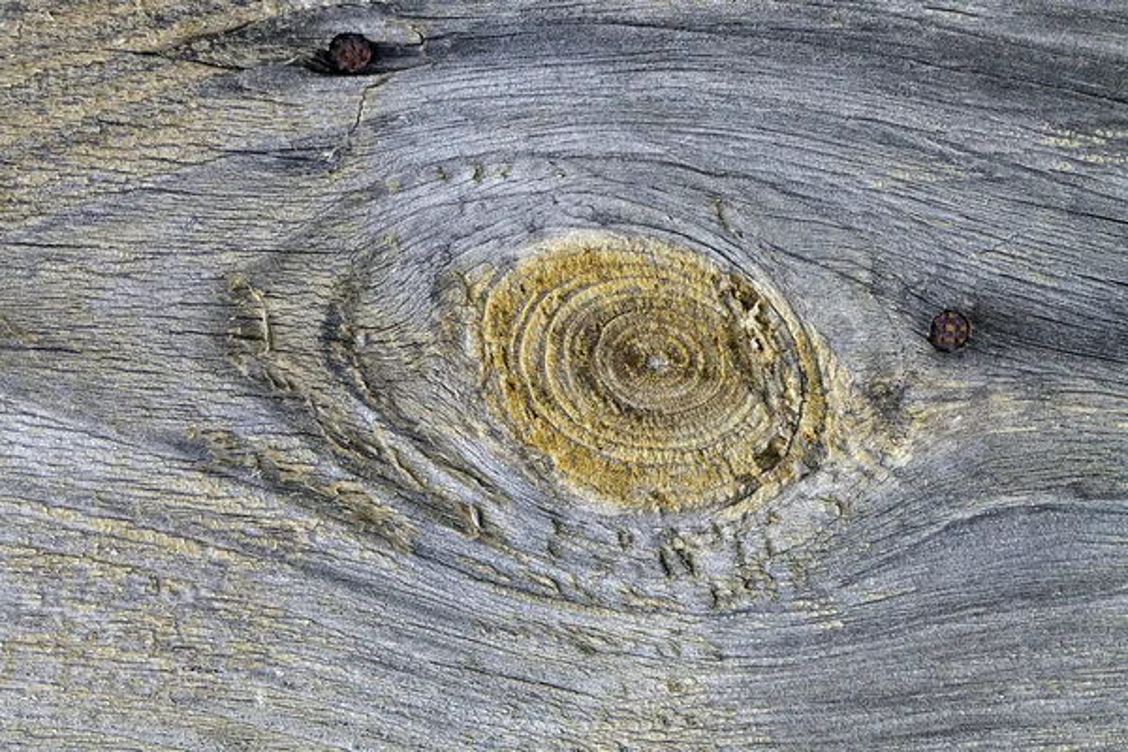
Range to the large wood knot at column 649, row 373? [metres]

I'd say 0.296 m.

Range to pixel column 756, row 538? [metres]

I'd say 0.303 m.

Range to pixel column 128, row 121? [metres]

I'd say 0.299 m.

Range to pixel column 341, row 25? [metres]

I'd say 0.296 m.

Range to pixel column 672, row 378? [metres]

I'd say 0.297 m.

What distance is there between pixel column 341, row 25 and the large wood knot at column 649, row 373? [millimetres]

Just about 85 mm.

